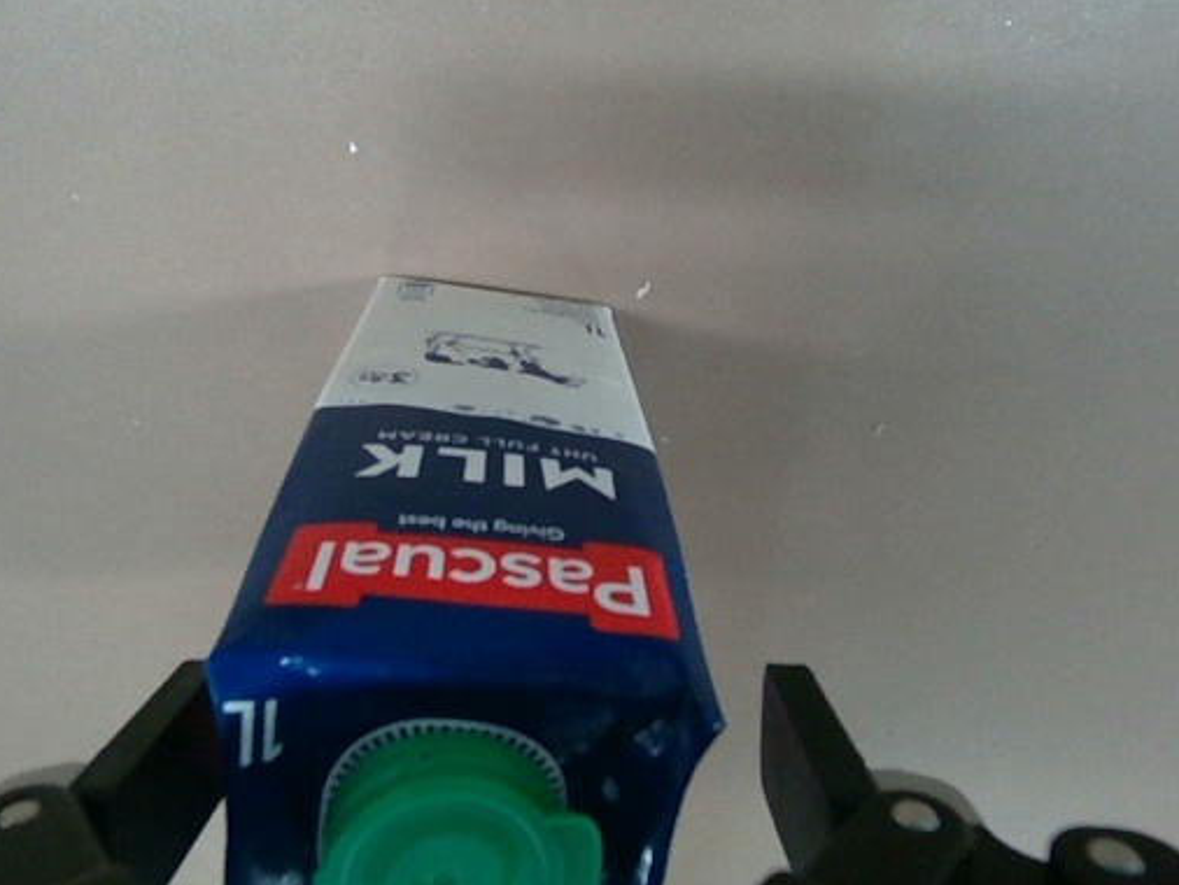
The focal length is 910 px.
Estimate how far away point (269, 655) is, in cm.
11.2
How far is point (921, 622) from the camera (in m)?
0.348
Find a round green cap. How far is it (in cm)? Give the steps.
Position in the image: (448, 830)
Edge pixels: (322, 826), (595, 826)
Size in pixels = 595 - 322 = 273 px
Real size ≈ 3.4 cm
Distance = focal length × real size / size in pixels = 910 × 3.4 / 273 = 11.3 cm
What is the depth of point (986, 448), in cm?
32.1
